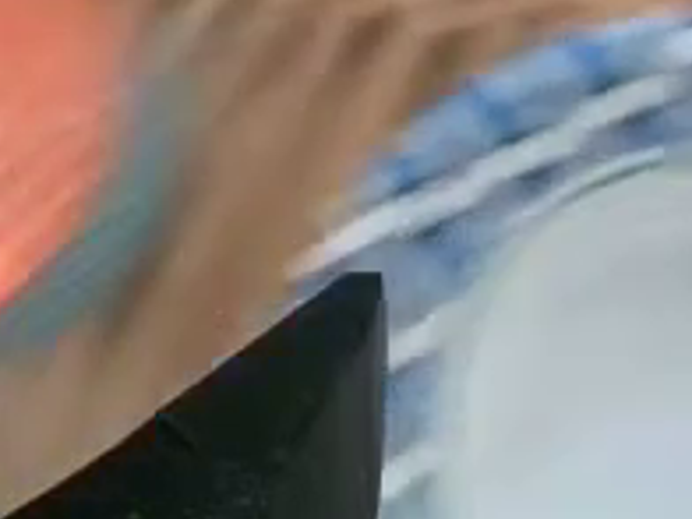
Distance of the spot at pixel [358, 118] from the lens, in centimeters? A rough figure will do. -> Close to 36 cm.
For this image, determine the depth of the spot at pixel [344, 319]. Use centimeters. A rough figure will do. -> It's about 9 cm away.
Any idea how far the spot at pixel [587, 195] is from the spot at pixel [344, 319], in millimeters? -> About 193 mm.
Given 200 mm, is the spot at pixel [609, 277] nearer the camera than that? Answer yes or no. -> No.
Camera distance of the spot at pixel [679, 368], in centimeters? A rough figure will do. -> Approximately 28 cm.
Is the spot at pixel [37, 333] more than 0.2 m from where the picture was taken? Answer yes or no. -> Yes.
